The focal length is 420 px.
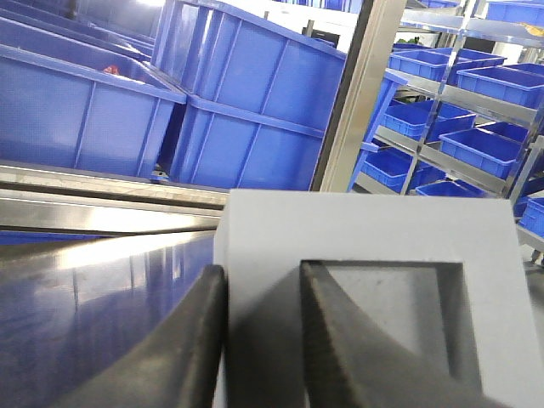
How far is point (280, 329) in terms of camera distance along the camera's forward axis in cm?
11.5

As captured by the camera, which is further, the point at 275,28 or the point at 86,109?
the point at 275,28

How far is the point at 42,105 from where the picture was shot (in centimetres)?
61.6

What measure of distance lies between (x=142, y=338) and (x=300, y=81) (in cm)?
54.1

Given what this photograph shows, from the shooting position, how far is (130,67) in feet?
3.097

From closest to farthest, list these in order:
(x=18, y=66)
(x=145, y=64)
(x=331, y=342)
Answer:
(x=331, y=342)
(x=18, y=66)
(x=145, y=64)

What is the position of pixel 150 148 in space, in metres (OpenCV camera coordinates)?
(-0.193, -0.065, 0.721)

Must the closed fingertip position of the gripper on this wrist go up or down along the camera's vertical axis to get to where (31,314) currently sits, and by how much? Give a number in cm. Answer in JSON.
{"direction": "down", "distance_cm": 11.1}

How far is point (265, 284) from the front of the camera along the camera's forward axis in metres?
0.117

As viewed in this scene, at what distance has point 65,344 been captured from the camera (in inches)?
17.26

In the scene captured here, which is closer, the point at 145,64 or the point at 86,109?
the point at 86,109

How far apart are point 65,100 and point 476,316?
637 mm

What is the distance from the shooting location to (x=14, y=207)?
0.569 m

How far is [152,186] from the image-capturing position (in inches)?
27.43

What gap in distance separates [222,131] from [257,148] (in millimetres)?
88

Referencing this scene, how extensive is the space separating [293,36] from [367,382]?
0.747 metres

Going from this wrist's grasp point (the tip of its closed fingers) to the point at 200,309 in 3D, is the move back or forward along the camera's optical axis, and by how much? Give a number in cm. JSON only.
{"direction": "back", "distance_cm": 3.1}

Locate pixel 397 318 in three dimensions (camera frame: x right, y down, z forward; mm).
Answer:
(40, 40, 127)

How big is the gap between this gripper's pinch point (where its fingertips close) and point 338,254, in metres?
0.024

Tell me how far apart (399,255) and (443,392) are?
66mm

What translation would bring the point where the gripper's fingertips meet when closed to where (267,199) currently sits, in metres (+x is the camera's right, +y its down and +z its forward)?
(0.001, -0.026, 0.005)

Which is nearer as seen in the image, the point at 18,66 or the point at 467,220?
the point at 467,220

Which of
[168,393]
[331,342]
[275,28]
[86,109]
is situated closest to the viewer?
[168,393]

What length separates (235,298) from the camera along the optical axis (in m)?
0.115

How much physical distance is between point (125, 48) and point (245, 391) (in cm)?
99.6

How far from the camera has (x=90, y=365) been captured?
1.386ft

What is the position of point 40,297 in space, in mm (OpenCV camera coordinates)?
(-260, 129, 493)
